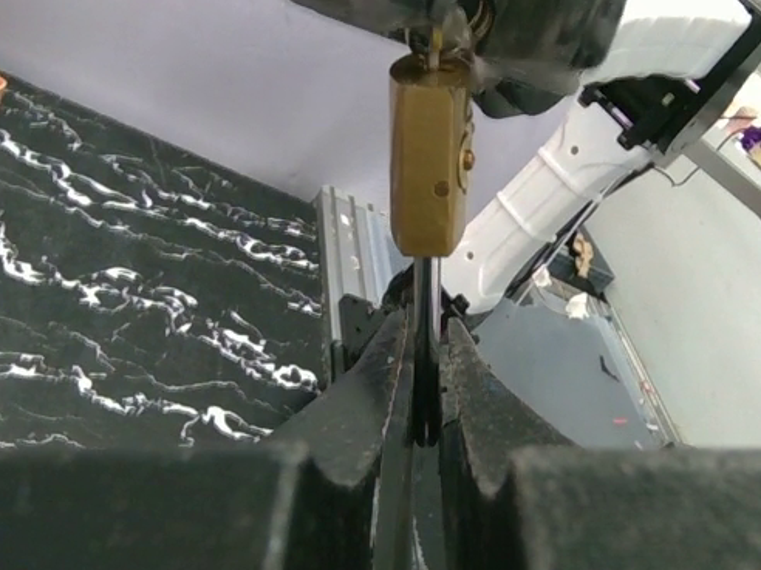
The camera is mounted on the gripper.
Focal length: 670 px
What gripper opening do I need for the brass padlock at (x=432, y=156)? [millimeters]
15
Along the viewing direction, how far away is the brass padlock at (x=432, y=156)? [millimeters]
112
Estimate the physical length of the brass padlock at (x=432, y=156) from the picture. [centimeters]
3.2
